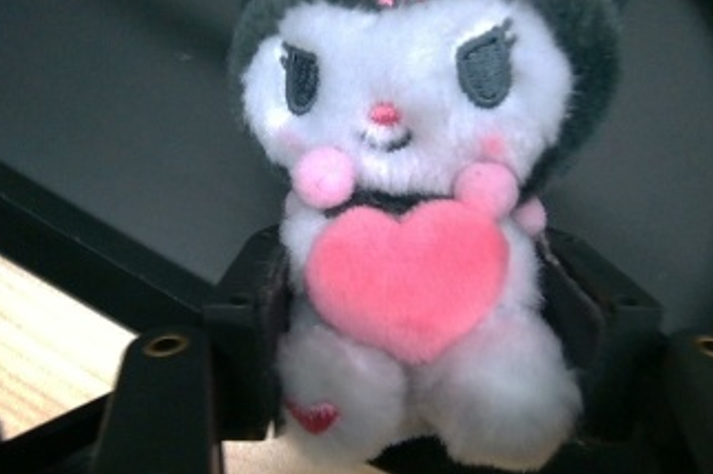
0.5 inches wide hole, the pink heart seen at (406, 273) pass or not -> No.
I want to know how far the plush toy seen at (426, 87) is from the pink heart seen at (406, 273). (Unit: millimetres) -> About 27 millimetres apart.
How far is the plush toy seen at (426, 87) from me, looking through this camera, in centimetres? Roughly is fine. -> About 7 centimetres from the camera.
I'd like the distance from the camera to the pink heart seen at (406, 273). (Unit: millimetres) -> Its depth is about 65 millimetres.
